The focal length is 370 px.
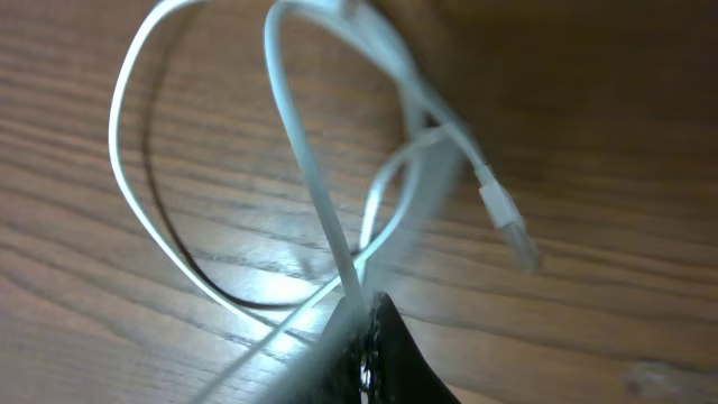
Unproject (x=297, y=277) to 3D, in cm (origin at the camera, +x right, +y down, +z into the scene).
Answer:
(-2.4, 3.2, 14.9)

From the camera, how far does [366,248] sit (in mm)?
142

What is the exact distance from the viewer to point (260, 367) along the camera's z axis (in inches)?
6.34

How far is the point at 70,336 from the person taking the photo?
0.562 ft

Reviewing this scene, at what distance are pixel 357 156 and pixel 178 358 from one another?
124mm

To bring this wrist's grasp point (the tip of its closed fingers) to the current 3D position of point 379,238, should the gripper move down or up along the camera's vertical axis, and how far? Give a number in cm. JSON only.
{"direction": "up", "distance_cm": 2.0}

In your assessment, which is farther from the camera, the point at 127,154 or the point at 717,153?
the point at 127,154

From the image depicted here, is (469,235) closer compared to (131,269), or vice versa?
(469,235)

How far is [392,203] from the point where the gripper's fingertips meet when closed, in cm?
5.6

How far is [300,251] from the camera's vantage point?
147 millimetres

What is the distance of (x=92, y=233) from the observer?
15.8 centimetres

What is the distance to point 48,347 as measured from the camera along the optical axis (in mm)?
174

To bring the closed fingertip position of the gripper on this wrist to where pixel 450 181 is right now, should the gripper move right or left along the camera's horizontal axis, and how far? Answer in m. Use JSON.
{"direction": "right", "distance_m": 0.035}

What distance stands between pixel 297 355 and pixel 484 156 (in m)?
0.112

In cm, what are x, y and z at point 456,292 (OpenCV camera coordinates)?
(3.9, 3.6, 14.2)

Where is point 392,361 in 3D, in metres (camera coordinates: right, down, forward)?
(0.006, 0.028, 0.064)

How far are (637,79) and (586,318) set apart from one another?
87 millimetres

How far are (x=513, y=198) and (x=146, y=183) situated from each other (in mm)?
144

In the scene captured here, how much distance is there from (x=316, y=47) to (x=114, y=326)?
15.3 centimetres

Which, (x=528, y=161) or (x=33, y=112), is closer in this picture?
(x=528, y=161)

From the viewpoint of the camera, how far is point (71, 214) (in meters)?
0.157

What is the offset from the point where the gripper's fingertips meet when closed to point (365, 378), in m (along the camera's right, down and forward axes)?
(0.002, -0.004, -0.031)

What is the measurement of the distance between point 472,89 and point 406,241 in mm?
60

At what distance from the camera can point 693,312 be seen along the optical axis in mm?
132

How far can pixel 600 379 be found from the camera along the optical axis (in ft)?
0.465
